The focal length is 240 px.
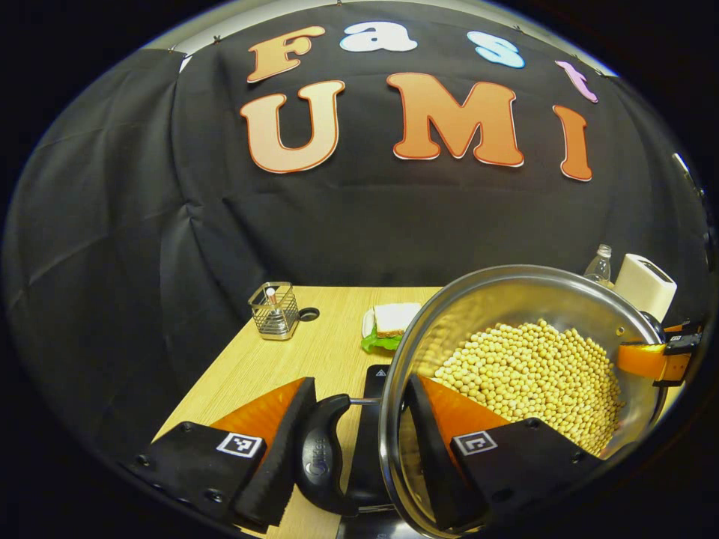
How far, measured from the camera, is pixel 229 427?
2.64 inches

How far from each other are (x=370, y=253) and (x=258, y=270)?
376 mm

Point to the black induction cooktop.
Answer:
(372, 385)

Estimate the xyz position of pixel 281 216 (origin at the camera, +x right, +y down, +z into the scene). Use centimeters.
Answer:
(-21.7, -16.7, 62.7)

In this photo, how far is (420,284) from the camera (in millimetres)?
634

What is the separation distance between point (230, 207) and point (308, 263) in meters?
0.32

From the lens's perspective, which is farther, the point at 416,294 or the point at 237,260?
the point at 237,260

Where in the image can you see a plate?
[368, 325]

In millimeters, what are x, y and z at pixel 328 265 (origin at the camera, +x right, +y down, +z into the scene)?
(-87, -13, 666)

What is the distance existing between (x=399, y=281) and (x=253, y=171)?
1.767 ft

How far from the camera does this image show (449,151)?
0.46 m

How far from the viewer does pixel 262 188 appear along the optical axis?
1.945 ft

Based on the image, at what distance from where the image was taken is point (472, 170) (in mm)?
469

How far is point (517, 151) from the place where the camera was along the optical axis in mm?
415

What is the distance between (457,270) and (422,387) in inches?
21.30

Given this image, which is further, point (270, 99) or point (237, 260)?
point (237, 260)

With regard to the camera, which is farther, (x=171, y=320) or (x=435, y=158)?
(x=171, y=320)

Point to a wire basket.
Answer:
[273,311]

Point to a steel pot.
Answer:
[519,300]

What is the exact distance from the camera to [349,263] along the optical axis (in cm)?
65.0

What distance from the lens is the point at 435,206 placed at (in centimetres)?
53.4
